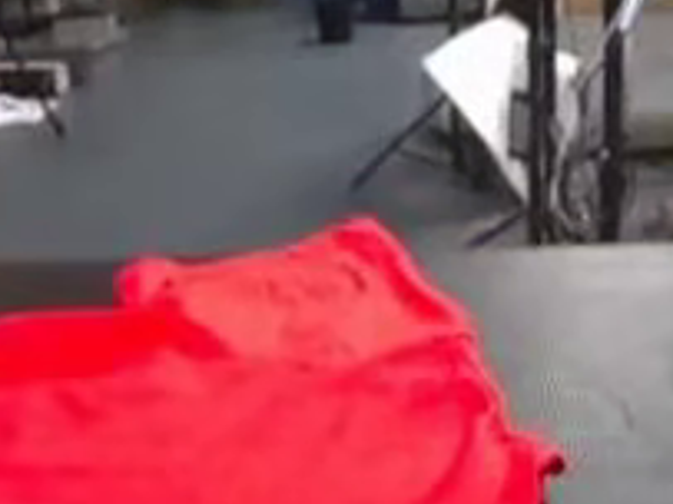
Estimate the camera's range to the surface at (386, 366). [m]
Answer:
It's about 0.41 m away.
Distance of the surface at (223, 107) relative to the surface at (290, 167), in m?
Answer:
The distance is about 0.94 m.
Figure out whether the surface at (223, 107) or the surface at (290, 167) is nearer the camera.
Answer:
The surface at (290, 167) is closer.
Does the surface at (492, 426) lie beyond 0.5 m of the camera?
Answer:
No
5.2 m — is the surface at (515, 38) closer than that to the camera?
Answer:
Yes
